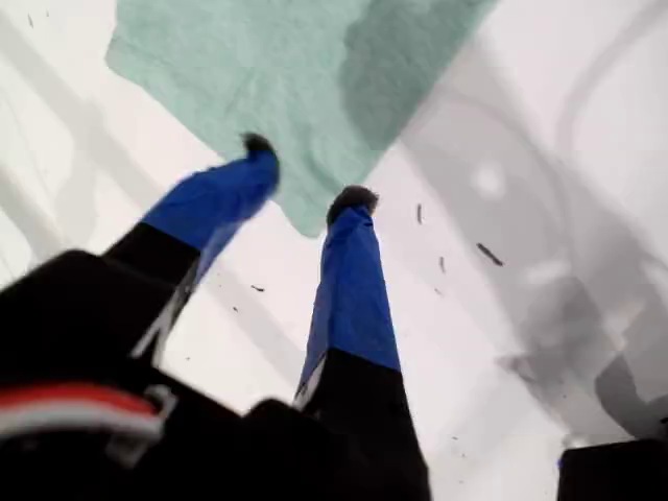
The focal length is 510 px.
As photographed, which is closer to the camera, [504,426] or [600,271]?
[600,271]

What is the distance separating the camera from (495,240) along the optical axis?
0.243 m

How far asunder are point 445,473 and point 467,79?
0.735 ft

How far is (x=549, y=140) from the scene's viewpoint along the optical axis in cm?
21.6

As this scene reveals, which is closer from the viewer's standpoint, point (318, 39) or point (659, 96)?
point (659, 96)

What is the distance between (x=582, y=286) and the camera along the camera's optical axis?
22.9 centimetres

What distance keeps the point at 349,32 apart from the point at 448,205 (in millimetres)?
95

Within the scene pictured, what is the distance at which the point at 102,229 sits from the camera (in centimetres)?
40.8

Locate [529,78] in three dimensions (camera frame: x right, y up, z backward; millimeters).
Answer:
(82, 71, -212)

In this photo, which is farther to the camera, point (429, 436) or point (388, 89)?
point (429, 436)

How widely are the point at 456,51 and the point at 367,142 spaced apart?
0.198 ft

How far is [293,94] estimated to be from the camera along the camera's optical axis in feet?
0.898

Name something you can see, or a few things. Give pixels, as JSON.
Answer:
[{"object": "shirt", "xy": [281, 85]}]

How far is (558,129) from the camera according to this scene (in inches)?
8.38

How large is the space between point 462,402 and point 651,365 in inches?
3.72

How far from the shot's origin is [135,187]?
0.370 metres

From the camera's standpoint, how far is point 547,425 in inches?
10.22

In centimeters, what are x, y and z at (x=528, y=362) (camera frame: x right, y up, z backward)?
(9.7, -5.5, -25.4)
